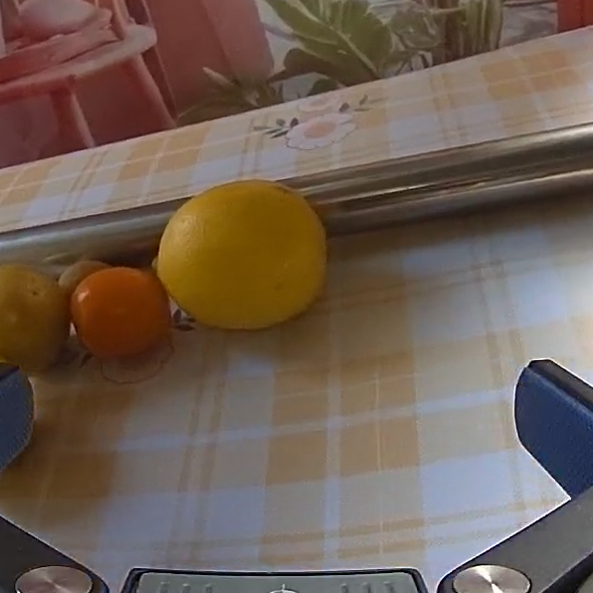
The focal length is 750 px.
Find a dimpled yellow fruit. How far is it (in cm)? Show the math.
Pixel: (239, 250)
Opposite edges: (158, 254), (325, 254)
Span in the image = 325 - 158 = 167 px
Real span ~ 6.1 cm
Depth = focal length * real span / span in the image = 750 * 6.1 / 167 = 27.4 cm
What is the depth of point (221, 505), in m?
0.22
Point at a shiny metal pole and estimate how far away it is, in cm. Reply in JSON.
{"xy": [570, 159], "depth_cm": 27.7}
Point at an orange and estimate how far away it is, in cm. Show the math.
Pixel: (117, 307)
Opposite edges: (73, 324), (167, 300)
Span in the image = sqrt((167 - 73)**2 + (324 - 300)**2) = 97 px
Real span ~ 3.8 cm
Depth = focal length * real span / span in the image = 750 * 3.8 / 97 = 29.4 cm
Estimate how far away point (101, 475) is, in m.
0.24
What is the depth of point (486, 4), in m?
0.65
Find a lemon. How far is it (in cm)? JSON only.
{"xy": [12, 312], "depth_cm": 27.1}
